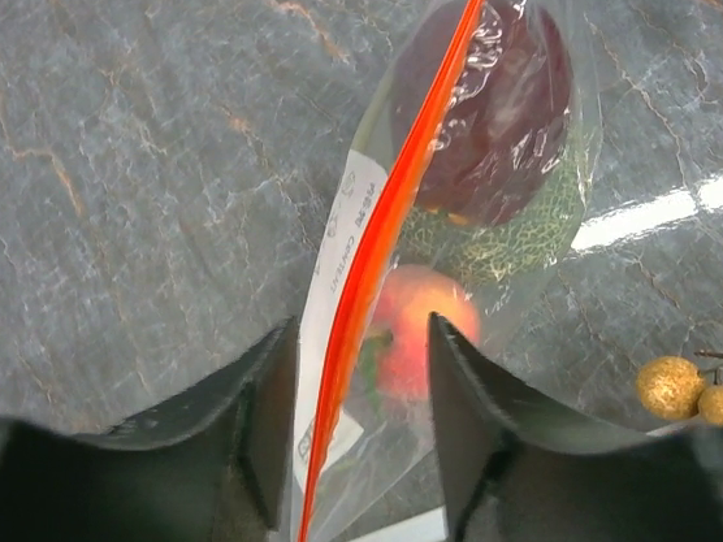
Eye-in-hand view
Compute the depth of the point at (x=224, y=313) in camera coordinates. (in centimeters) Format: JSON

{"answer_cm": 40.4}

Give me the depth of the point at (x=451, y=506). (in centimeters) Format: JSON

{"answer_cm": 9.1}

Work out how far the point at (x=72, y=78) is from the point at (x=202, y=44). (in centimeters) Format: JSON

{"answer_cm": 14.1}

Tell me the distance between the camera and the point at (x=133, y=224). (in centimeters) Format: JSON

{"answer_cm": 44.1}

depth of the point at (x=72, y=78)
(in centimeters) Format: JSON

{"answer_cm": 48.7}

